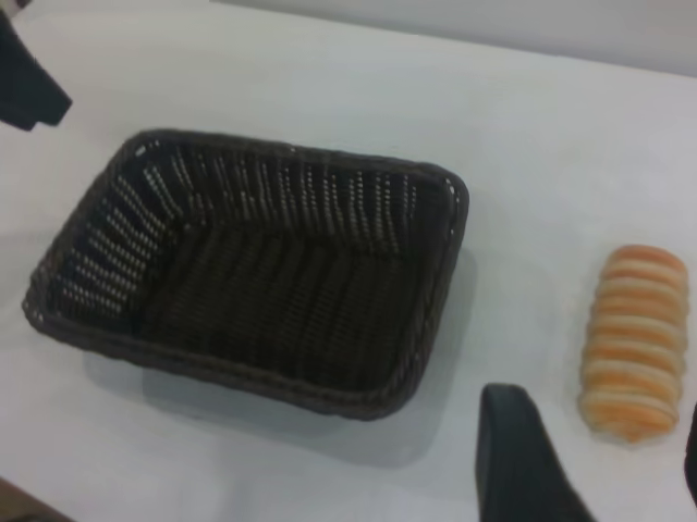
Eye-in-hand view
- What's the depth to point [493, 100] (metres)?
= 0.642
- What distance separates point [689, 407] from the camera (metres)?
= 0.449
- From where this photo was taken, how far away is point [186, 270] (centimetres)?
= 58.0
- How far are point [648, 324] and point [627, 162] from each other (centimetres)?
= 18.8
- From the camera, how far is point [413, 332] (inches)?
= 16.8
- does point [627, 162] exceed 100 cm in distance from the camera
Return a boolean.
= false
